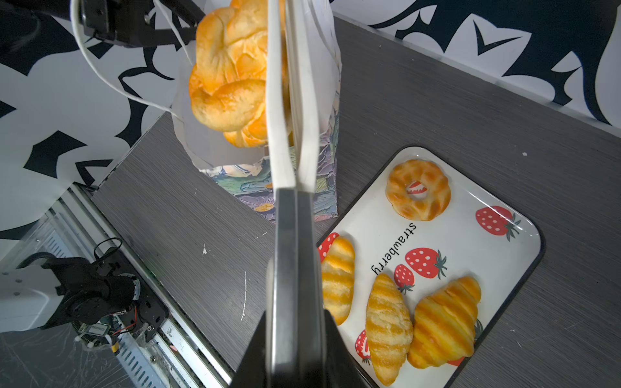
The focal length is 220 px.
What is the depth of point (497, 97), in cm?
42.6
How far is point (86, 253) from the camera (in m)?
0.473
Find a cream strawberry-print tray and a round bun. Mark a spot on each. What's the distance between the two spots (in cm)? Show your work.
Cream strawberry-print tray: pixel (482, 240), depth ≈ 36.4 cm
Round bun: pixel (415, 171), depth ≈ 38.9 cm
Difference across the image ≈ 14.8 cm
Depth difference = 38.9 - 36.4 = 2.5 cm
Straight-line distance = sqrt(difference across the image^2 + depth difference^2) = sqrt(14.8^2 + 2.5^2) = 15.0 cm
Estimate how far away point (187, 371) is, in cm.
38.7
